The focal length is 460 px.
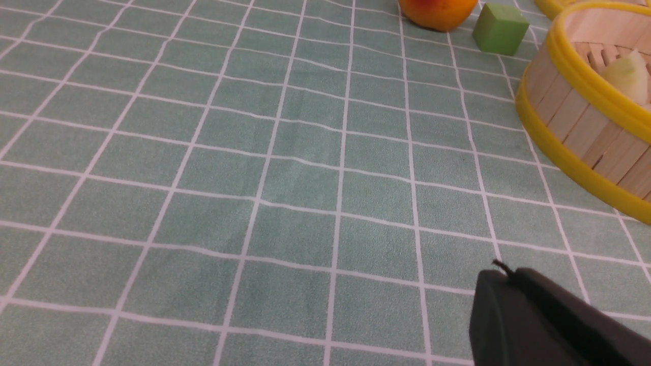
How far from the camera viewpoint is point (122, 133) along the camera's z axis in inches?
11.20

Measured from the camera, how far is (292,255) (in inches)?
9.63

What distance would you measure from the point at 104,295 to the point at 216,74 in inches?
7.56

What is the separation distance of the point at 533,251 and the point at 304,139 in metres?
0.161

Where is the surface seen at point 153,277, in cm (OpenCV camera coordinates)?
(-8.4, 4.3, 22.1)

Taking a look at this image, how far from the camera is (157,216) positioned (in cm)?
24.6

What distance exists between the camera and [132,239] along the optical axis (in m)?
0.234

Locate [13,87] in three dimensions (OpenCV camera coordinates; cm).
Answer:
(-20.3, -6.6, 29.7)

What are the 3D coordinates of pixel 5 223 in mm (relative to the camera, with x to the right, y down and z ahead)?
(-159, 17, 226)

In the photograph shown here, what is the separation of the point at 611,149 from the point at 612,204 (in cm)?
4.1

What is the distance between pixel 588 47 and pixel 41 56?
0.440m

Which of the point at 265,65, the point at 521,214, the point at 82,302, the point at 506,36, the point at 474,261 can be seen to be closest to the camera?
the point at 82,302

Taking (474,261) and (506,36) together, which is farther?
(506,36)

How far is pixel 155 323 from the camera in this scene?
0.206 metres

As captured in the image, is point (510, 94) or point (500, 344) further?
point (510, 94)

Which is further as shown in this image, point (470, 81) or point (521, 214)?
point (470, 81)

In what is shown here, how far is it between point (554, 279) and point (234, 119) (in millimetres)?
224

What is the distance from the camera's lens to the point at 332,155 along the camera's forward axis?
12.05 inches

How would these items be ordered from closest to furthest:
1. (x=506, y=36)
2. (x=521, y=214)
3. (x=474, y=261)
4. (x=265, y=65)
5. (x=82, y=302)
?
(x=82, y=302)
(x=474, y=261)
(x=521, y=214)
(x=265, y=65)
(x=506, y=36)

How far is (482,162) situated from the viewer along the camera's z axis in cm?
33.0

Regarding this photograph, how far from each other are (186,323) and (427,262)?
0.430 feet

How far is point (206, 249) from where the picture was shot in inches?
9.34

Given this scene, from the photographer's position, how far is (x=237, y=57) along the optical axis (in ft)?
1.207
